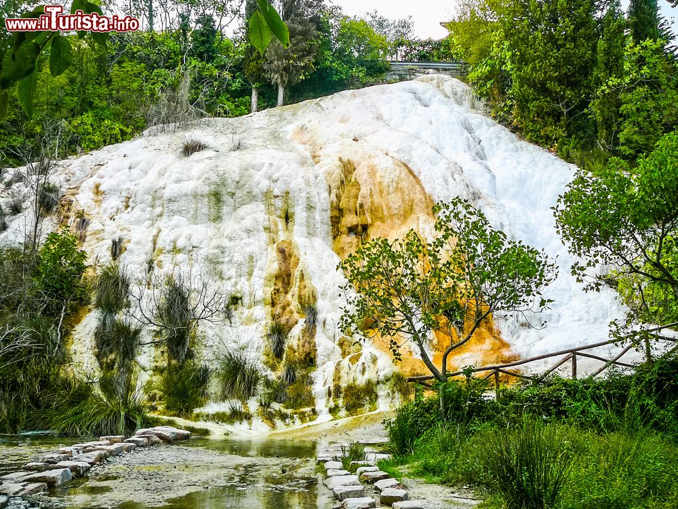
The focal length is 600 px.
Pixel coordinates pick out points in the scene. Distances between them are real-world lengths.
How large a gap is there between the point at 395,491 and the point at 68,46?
420 cm

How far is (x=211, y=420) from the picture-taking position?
1032 centimetres

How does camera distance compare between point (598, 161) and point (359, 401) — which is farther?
point (598, 161)

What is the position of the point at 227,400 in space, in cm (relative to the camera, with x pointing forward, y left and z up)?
(1066, 198, -259)

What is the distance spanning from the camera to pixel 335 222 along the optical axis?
14516 mm

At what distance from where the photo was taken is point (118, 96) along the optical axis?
18.9 meters

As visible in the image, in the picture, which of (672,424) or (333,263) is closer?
(672,424)

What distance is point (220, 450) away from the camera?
7.92 m

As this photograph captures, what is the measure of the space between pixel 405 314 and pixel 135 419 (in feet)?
15.9

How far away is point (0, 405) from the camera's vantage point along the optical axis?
9.65 metres

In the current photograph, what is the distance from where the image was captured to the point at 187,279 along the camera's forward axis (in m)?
12.8

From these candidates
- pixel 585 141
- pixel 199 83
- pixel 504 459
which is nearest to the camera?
pixel 504 459

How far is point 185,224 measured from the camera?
14.1 m

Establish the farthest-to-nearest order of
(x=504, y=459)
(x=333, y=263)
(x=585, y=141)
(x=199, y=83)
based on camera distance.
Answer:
(x=199, y=83)
(x=585, y=141)
(x=333, y=263)
(x=504, y=459)

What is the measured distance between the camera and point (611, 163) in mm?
7891

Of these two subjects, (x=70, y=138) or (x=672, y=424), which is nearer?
(x=672, y=424)

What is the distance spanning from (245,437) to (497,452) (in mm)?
6274

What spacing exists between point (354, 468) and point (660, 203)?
4.47 metres

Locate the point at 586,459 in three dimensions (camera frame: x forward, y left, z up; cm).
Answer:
(469, -193, -159)

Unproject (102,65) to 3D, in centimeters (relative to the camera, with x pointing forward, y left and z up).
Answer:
(1947, 765, 612)

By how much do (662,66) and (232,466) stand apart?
15265 mm

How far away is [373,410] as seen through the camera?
10516 mm

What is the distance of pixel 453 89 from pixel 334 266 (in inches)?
392
